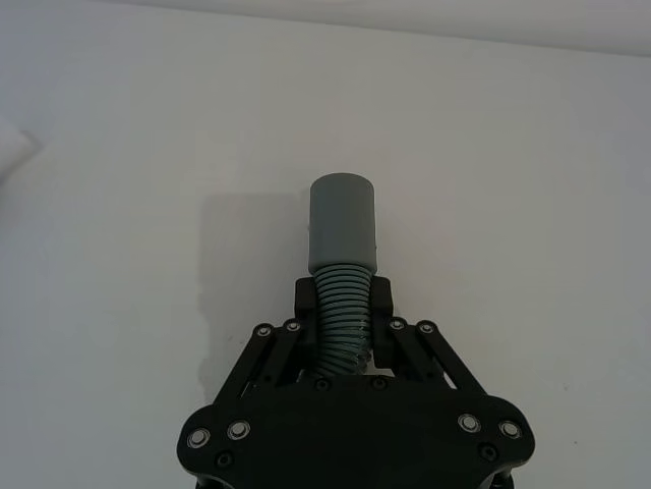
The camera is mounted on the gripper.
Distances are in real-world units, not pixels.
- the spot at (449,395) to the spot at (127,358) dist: 13.5 cm
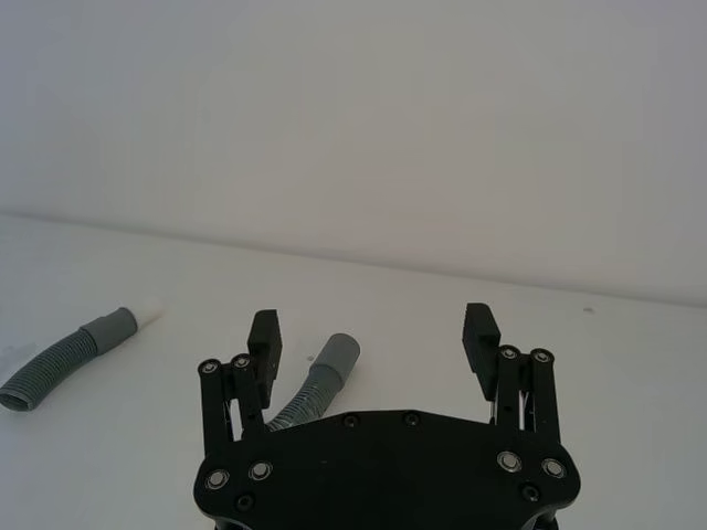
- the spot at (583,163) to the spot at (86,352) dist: 44.3 cm
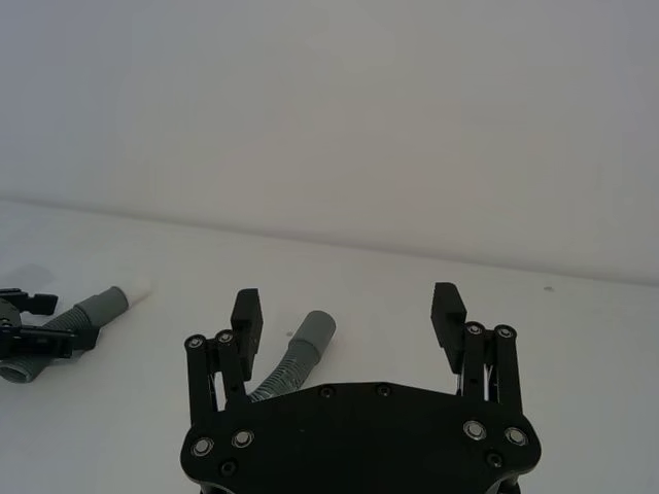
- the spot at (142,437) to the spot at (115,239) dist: 28.4 cm
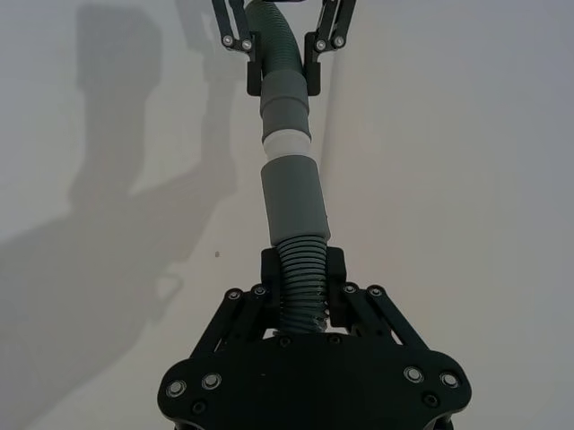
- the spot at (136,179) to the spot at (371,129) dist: 29.5 cm
